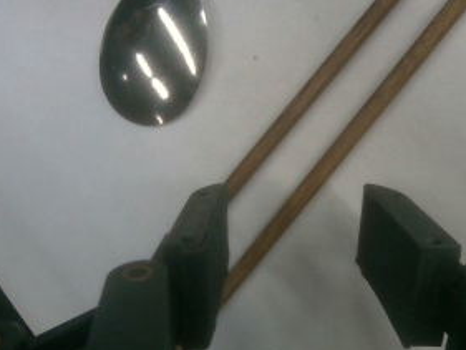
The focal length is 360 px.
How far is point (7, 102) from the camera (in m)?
0.129
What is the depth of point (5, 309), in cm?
12.4
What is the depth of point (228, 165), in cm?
12.5
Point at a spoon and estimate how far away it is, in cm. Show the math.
Location: (153, 55)
Edges: (100, 56), (206, 56)
Size in pixels = 206 - 100 = 106 px
Physical size ≈ 3.7 cm
Distance from the camera = focal length · physical size / size in pixels = 360 · 3.7 / 106 = 12.6 cm
